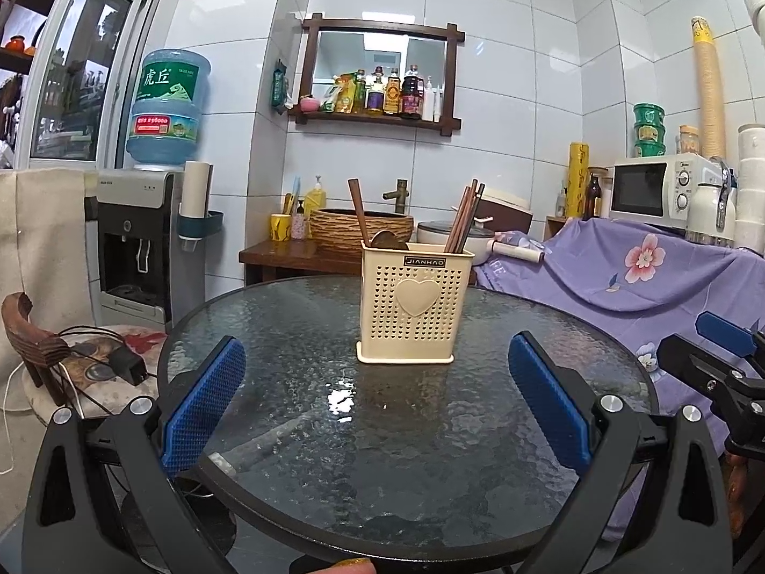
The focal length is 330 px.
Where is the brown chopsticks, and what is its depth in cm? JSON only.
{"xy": [464, 217], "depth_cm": 47.0}
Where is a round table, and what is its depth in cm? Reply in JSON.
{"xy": [282, 417], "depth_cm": 28.5}
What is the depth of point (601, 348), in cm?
47.2
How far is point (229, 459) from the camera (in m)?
0.21
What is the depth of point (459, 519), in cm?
17.2
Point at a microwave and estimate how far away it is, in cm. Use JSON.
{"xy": [647, 193], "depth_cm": 87.6}
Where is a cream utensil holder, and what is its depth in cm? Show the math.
Location: (409, 305)
Opposite edges: (361, 301), (462, 306)
Size in the image = sqrt((462 - 361)^2 + (306 - 301)^2) = 101 px
Physical size ≈ 13.2 cm
Distance = focal length * physical size / size in the image = 330 * 13.2 / 101 = 43.1 cm
